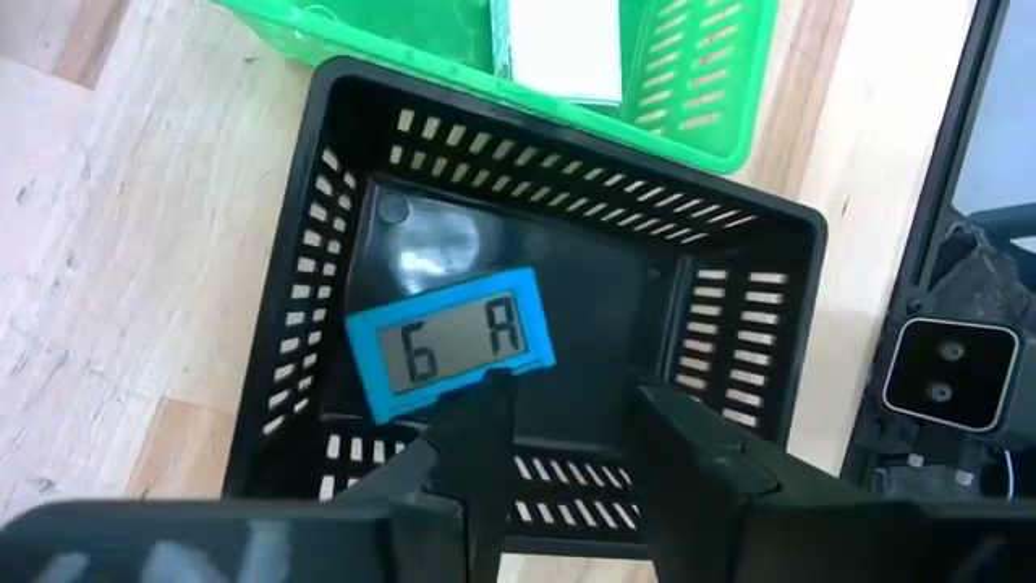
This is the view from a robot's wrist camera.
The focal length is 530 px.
> For the black basket @ (722, 324), the stationary target, which direction must the small grey display @ (450, 344) be moved horizontally in the image?
(A) left
(B) right
B
> In the robot's view, is the small grey display @ (450, 344) narrower than 9 mm?
(A) Yes
(B) No
B
